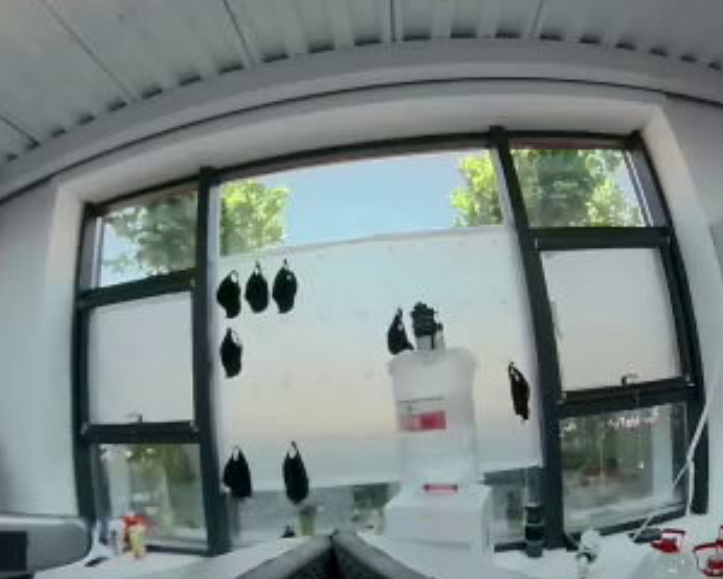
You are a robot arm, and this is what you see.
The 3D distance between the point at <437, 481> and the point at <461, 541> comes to 0.2 metres.
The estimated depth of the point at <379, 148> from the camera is 2.1 metres.
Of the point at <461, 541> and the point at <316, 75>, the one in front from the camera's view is the point at <461, 541>.
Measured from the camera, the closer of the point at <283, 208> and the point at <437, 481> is the point at <437, 481>.
